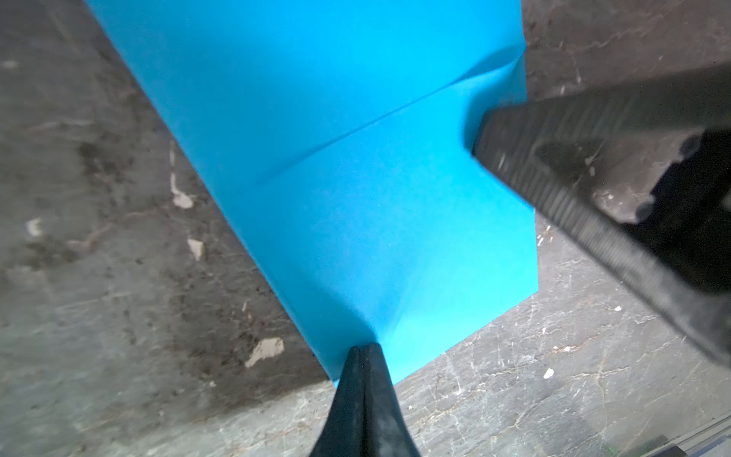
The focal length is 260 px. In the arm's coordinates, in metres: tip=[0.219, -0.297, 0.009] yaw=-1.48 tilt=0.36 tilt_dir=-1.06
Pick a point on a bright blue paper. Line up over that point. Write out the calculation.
Bright blue paper: at (321, 103)
Spot straight below the gripper: (360, 357)
Gap right in the picture: about -0.010 m
Gap up in the picture: about 0.083 m
Picture right, in the arm's axes = (cos(yaw), sin(yaw)) = (cos(-1.48), sin(-1.48)) = (0.091, -0.996)
Picture up, in the arm's axes = (-sin(yaw), cos(yaw)) = (0.996, 0.091)
Move = gap right * picture right + gap up * picture up = -0.010 * (0.091, -0.996) + 0.083 * (0.996, 0.091) = (0.082, 0.018) m
Target = tip + move = (0.219, -0.297) + (0.082, 0.018) = (0.301, -0.279) m
Length of the move = sqrt(0.082^2 + 0.018^2) = 0.084 m
Lined up already (within 0.02 m)? 0.084 >= 0.02, so no
